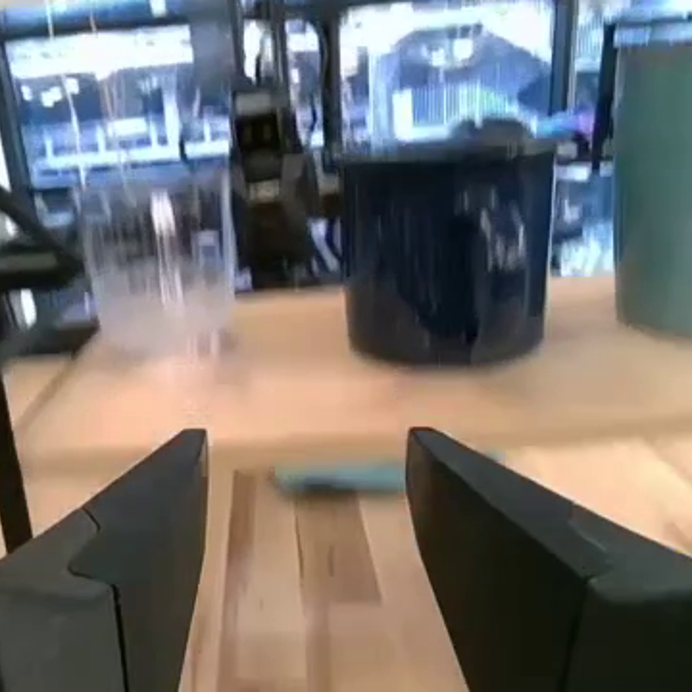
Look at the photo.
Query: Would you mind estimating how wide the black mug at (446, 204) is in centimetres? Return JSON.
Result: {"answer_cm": 8.2}
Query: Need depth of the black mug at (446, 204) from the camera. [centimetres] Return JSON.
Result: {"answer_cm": 23.0}
